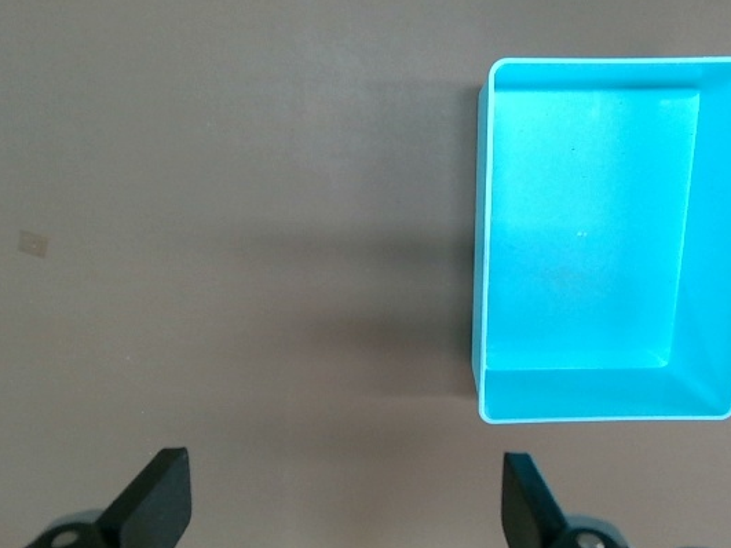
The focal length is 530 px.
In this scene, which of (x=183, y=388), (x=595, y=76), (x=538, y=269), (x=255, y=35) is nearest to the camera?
(x=595, y=76)

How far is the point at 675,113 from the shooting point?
0.513 m

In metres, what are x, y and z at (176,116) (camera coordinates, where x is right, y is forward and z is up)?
(-0.187, 0.533, 0.156)

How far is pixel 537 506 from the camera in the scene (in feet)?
0.384

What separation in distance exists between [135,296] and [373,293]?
0.254 meters

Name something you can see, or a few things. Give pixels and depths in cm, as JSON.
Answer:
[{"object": "box", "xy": [617, 237], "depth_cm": 54.2}]

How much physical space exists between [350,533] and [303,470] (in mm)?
100

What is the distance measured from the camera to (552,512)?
0.115 m

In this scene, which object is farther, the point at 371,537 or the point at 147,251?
the point at 371,537

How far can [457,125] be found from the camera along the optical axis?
525mm

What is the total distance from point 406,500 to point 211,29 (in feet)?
1.795

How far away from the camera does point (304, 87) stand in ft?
1.714

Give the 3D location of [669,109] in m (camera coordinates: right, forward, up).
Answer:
(0.301, 0.512, 0.163)

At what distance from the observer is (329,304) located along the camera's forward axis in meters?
0.570

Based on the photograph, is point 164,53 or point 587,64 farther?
point 164,53

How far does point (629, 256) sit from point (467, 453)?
11.06 inches

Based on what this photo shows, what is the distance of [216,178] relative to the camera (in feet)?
1.787

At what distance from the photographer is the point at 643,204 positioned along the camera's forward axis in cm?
53.4
